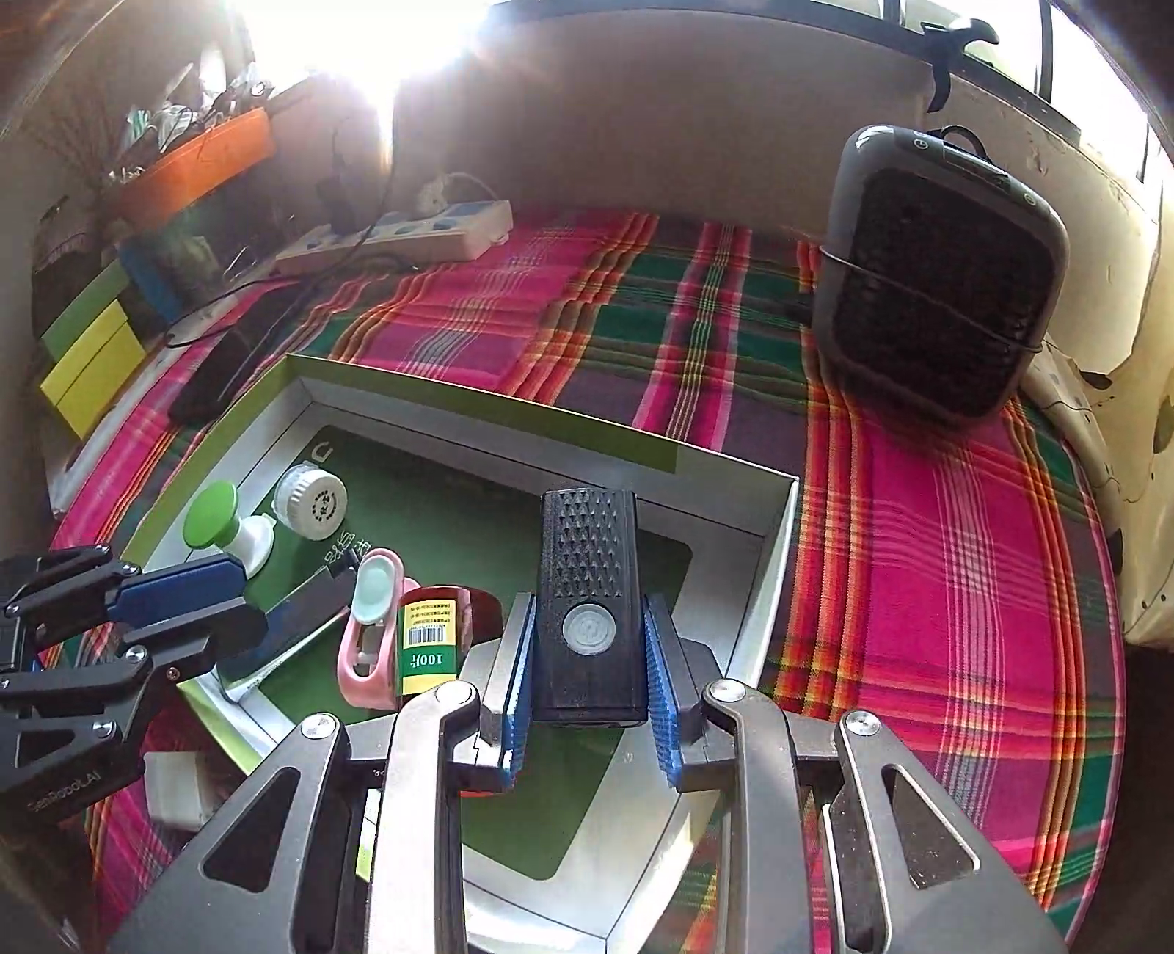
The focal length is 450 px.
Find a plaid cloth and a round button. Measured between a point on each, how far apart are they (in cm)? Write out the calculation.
Plaid cloth: pixel (947, 597), depth ~ 12.8 cm
Round button: pixel (588, 627), depth ~ 10.6 cm
Difference across the image ~ 13.9 cm
Depth difference = 12.8 - 10.6 = 2.2 cm
Straight-line distance = sqrt(difference across the image**2 + depth difference**2) = sqrt(13.9**2 + 2.2**2) = 14.1 cm
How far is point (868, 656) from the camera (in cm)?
12.2
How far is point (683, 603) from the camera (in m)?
0.14
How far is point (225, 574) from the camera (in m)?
0.12
